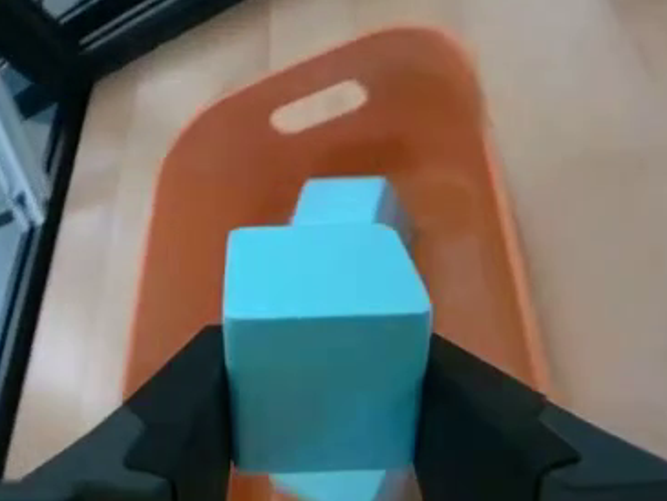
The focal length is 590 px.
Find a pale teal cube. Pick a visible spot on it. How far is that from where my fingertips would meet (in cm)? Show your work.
Where the fingertips would meet: pixel (323, 349), depth ≈ 10.9 cm
Pale teal cube: pixel (328, 319), depth ≈ 8.2 cm
Ahead = object depth - fingertip depth = 8.2 - 10.9 = -2.7 cm
Right of the fingertips ≈ -0.2 cm
Down from the fingertips ≈ -0.9 cm
Distance = √(ahead² + right² + down²) = √((-2.7)² + (-0.2)² + (-0.9)²) = 2.9 cm
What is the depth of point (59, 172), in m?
0.347
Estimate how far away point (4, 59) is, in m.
0.359
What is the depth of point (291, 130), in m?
0.198
